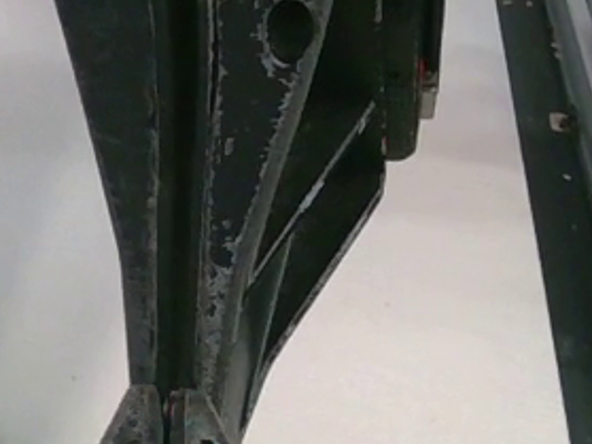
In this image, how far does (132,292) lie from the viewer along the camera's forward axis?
0.501ft

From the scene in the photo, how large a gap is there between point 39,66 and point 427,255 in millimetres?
195

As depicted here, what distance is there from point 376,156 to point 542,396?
0.16m

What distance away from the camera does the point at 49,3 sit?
45.8cm

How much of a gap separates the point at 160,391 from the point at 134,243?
2.5 cm

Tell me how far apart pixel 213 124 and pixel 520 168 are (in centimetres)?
29.1

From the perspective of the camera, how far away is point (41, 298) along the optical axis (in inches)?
12.38

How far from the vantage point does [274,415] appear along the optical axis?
295mm

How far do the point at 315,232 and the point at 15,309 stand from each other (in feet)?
0.53

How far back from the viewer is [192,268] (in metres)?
0.15

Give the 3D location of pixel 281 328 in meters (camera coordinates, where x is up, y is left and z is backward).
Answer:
(-0.021, 0.003, -0.179)

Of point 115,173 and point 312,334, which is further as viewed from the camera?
point 312,334

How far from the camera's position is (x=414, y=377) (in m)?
0.32

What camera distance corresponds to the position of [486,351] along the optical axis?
0.33 meters

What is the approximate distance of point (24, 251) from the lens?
33.0 centimetres

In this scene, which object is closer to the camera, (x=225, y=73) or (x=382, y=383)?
(x=225, y=73)

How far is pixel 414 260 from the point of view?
1.186 ft

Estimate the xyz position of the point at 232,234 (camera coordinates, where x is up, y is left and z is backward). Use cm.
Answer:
(-0.2, 1.1, -14.7)

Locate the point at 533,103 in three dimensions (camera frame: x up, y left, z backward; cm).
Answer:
(5.8, -11.6, -48.2)

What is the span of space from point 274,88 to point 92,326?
18.7cm
